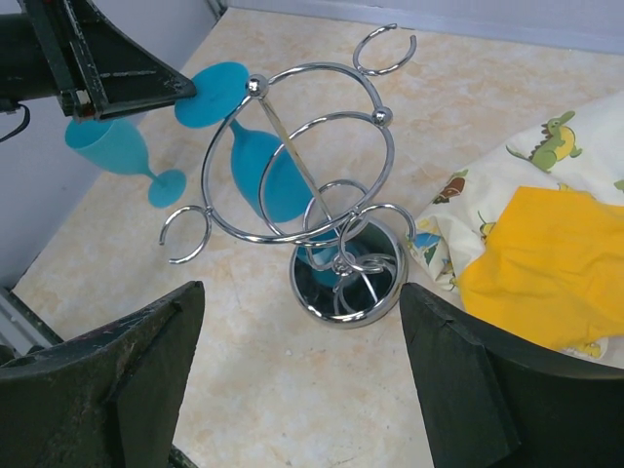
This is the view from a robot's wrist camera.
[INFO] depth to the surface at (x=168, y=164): 66.5 cm
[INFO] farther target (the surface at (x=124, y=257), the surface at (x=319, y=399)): The surface at (x=124, y=257)
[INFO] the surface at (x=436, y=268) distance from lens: 42.1 cm
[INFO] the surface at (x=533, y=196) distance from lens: 39.7 cm
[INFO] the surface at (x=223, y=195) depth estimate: 59.6 cm
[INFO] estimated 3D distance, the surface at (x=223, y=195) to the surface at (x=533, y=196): 42.1 cm
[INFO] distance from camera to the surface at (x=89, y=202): 69.0 cm
